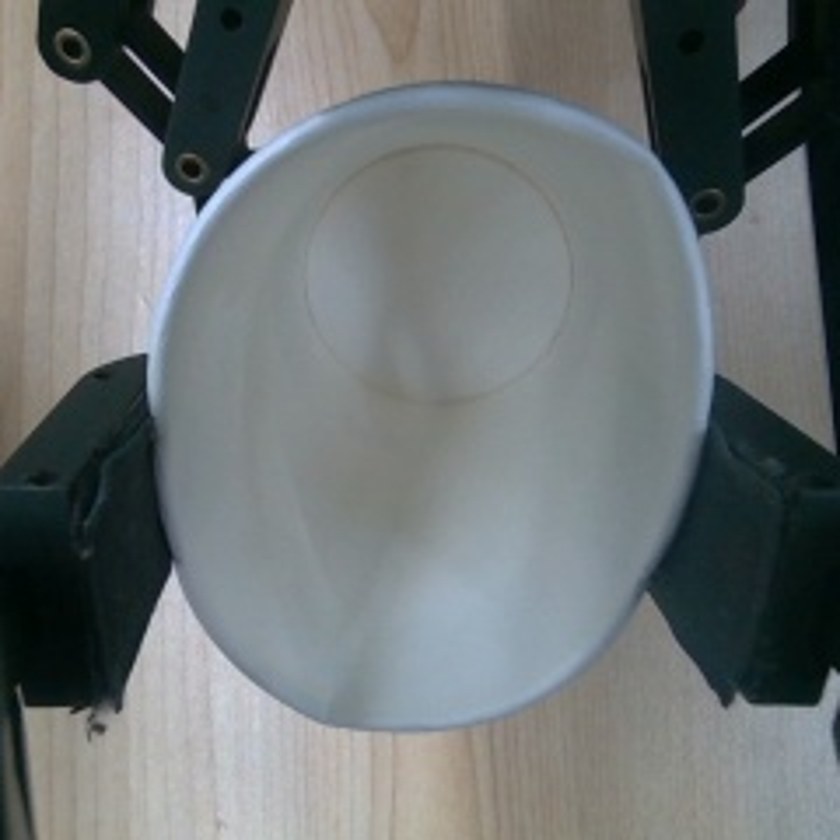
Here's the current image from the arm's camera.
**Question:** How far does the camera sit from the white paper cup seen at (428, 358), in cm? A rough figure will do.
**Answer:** Its depth is about 13 centimetres.

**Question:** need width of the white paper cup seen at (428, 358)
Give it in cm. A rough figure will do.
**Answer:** 6 centimetres

